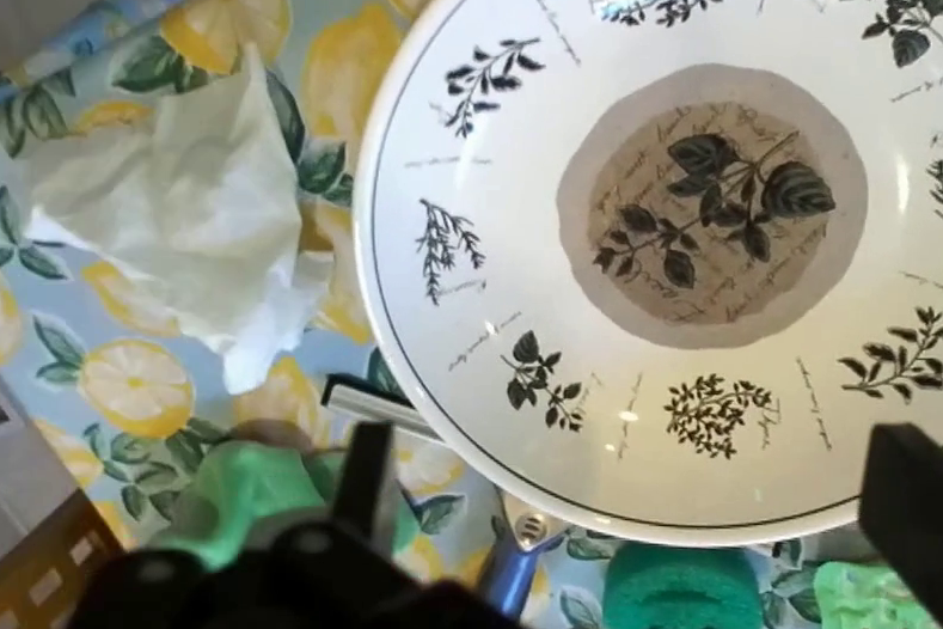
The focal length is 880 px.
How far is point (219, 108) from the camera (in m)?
0.461
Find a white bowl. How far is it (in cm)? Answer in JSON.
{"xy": [478, 217], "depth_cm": 46.2}
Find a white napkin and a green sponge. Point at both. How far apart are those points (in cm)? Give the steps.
White napkin: pixel (181, 208), depth ≈ 46.3 cm
Green sponge: pixel (684, 599), depth ≈ 53.5 cm
Offset in the image plane ≈ 36.3 cm
Depth offset = 53.5 - 46.3 = 7.2 cm
Total distance = √(offset in the image plane² + depth offset²) = √(36.3² + 7.2²) = 37.0 cm
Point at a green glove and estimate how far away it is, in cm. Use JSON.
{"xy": [248, 492], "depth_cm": 57.0}
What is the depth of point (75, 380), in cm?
58.5
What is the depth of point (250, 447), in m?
0.561
